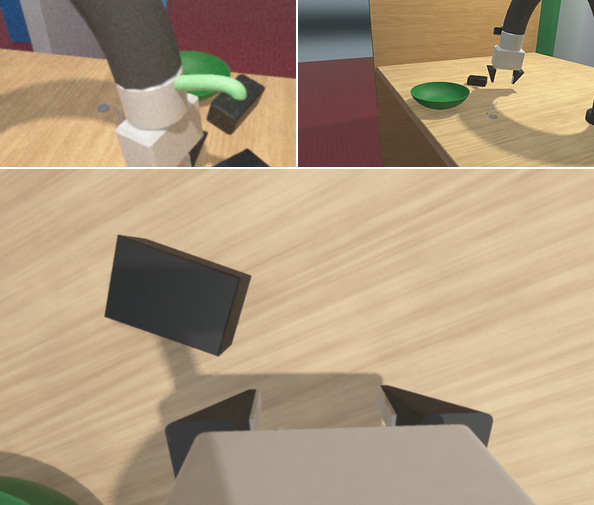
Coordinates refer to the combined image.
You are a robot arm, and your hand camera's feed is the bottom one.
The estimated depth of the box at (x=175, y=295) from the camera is 14.5 centimetres.
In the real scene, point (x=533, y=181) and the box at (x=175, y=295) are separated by 18.3 centimetres, point to point.
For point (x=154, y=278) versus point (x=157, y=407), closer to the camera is point (x=154, y=278).
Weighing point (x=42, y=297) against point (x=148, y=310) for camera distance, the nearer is point (x=148, y=310).
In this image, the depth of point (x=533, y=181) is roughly 14.2 centimetres.
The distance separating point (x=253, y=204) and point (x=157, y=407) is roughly 13.7 centimetres.
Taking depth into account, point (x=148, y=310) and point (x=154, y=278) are 1.6 centimetres apart.
